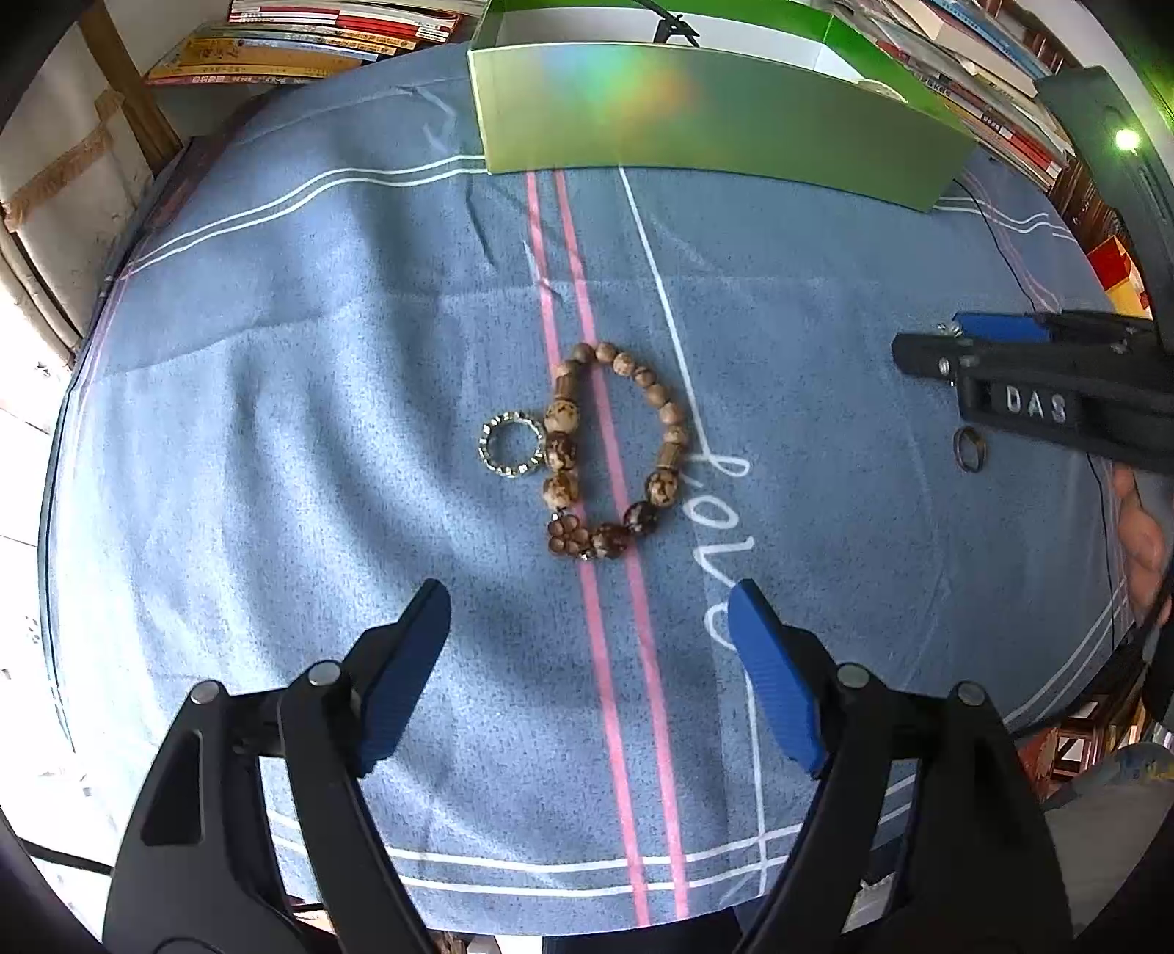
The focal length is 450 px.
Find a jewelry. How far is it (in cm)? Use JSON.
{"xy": [569, 538], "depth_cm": 13.4}
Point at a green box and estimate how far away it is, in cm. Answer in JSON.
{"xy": [687, 114], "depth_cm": 15.6}
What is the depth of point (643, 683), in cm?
12.5
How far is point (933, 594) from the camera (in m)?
0.132
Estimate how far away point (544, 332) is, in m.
0.161
